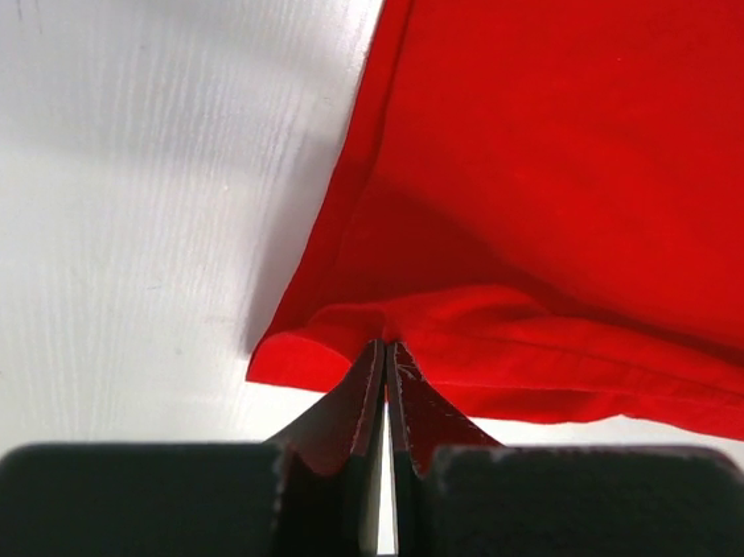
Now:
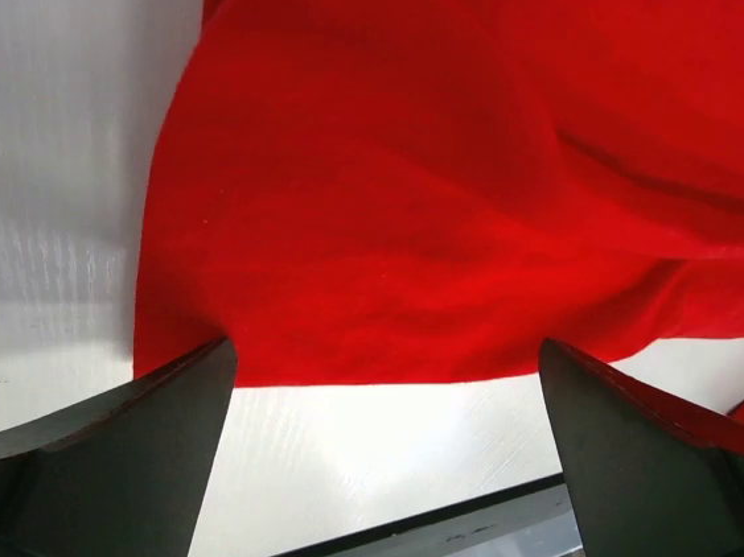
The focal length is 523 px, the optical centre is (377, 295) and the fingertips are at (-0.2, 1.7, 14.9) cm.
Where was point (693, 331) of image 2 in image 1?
[655, 416]
